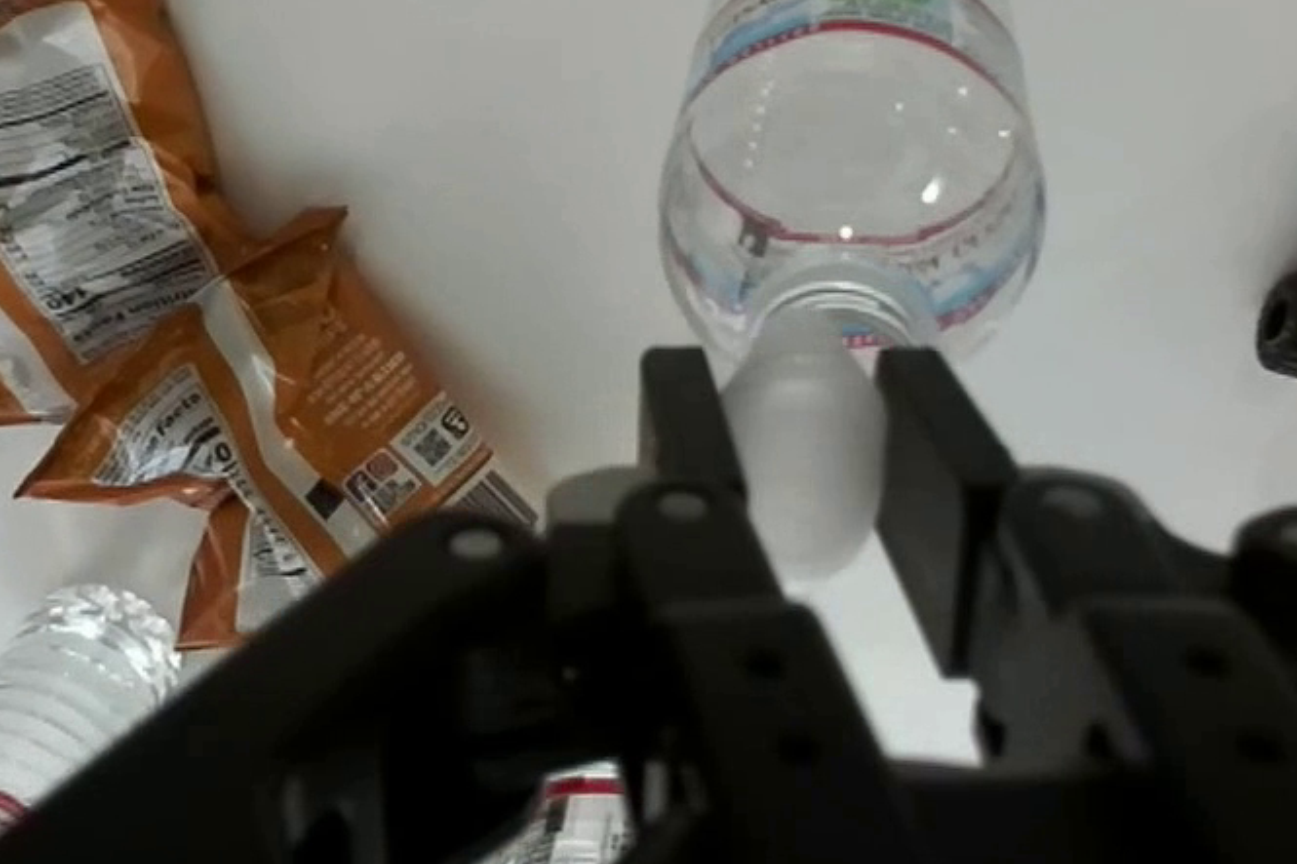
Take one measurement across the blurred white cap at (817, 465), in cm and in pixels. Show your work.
True span ≈ 3.1 cm
Opposite edges: (780, 315), (843, 568)
Span in pixels = √((843 - 780)² + (568 - 315)²) = 261 px
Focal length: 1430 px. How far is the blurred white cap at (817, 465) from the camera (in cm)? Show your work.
Distance from the camera = focal length · true span / span in pixels = 1430 · 3.1 / 261 = 17.0 cm
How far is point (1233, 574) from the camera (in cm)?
12.3
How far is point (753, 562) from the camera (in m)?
0.118
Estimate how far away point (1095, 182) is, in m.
0.382
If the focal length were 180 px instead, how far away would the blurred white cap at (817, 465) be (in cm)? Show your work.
Distance from the camera = focal length · true span / span in pixels = 180 · 3.1 / 261 = 2.1 cm
